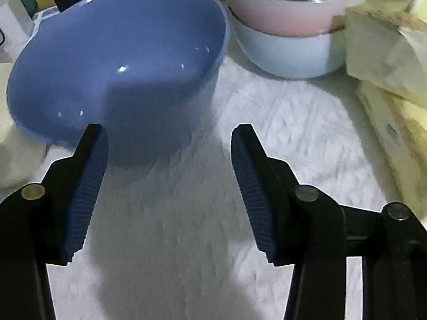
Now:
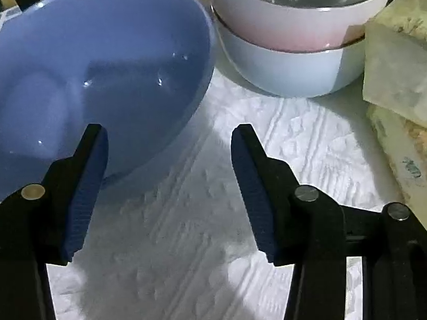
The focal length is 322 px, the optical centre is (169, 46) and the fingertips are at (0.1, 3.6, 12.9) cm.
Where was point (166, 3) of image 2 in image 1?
[188, 4]
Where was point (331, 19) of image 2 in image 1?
[319, 9]
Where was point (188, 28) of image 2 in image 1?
[207, 25]
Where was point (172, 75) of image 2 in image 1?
[192, 64]
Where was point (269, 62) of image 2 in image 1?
[273, 47]
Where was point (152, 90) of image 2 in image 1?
[173, 77]
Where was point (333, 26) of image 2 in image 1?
[322, 15]
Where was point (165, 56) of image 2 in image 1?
[186, 48]
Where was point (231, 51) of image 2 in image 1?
[243, 40]
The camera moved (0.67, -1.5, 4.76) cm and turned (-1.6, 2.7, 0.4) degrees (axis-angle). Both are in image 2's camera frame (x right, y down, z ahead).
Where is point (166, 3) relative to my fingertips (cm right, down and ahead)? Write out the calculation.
Match in image 1: (188, 4)
Lens distortion: small
Corrected for the turn = (188, 4) rotated by (1.6, -2.7, -0.4) degrees = (173, -5)
Shift in y = -5 - 3 = -8 px, too small to triangulate
Estimated depth ≈ 20.3 cm
Right of the camera = (x - centre x) * depth / focal length = (166 - 169) * 20.3 / 322 = -0.2 cm
Down from the camera = (y - centre y) * depth / focal length = (3 - 46) * 20.3 / 322 = -2.7 cm
Offset = (right, down, depth) - fingertips = (-0.2, -2.7, 20.3) - (0.1, 3.6, 12.9) = (-0.3, -6.3, 7.4) cm
Is that point where the fingertips would close? no
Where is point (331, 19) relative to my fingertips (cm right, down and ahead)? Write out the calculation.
Match in image 1: (319, 9)
Lens distortion: large, but it mostly cancels out here
Corrected for the turn = (319, 9) rotated by (1.6, -2.7, -0.4) degrees = (301, 0)
Shift in x = 301 - 331 = -30 px
Pixels from centre = 301 - 169 = 132 px
Depth = (focal length * move right - pixels from centre * move ahead) / shift = (322 * 0.67 - 132 * 4.76) / (-30) = (215.74 - 628.32) / (-30) = -412.58 / (-30) = 13.8 cm
Right of the camera ≈ 7.7 cm
Down from the camera ≈ -1.3 cm
Offset = (right, down, depth) - fingertips = (7.7, -1.3, 13.8) - (0.1, 3.6, 12.9) = (7.6, -4.9, 0.9) cm
Is that point where the fingertips would close? no
